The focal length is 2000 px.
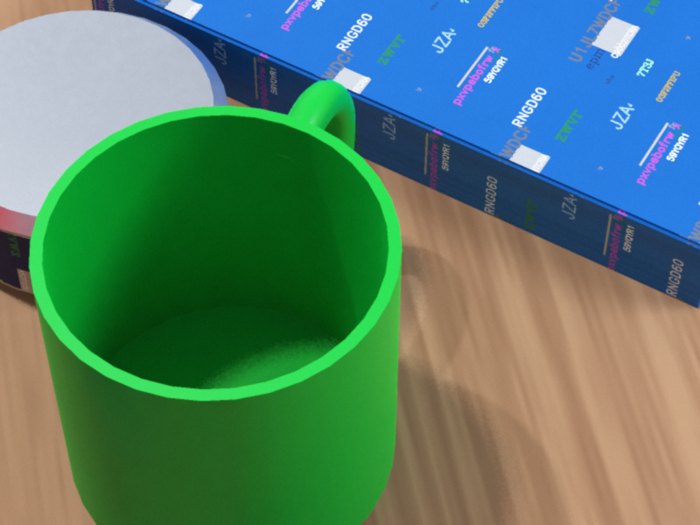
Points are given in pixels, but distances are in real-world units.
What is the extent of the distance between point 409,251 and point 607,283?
5.7 centimetres

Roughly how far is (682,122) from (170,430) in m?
0.193

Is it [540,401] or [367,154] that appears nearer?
[540,401]

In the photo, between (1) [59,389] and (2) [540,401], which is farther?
(2) [540,401]

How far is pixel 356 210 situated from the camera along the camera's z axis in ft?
1.614

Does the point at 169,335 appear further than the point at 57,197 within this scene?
Yes

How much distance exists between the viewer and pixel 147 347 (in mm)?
544

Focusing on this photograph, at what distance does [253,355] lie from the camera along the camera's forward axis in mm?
543

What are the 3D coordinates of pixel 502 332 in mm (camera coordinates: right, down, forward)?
(42, 19, 552)

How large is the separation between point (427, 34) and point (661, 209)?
0.297 ft

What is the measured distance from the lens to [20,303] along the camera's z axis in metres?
0.558

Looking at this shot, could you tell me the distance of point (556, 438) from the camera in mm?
531

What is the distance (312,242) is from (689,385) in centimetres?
11.1

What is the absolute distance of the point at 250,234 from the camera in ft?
1.728

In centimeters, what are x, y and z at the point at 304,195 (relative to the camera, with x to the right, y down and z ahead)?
(-1.2, -1.7, 50.6)

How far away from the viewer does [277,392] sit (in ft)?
1.448

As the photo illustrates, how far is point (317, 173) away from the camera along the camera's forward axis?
1.627 feet
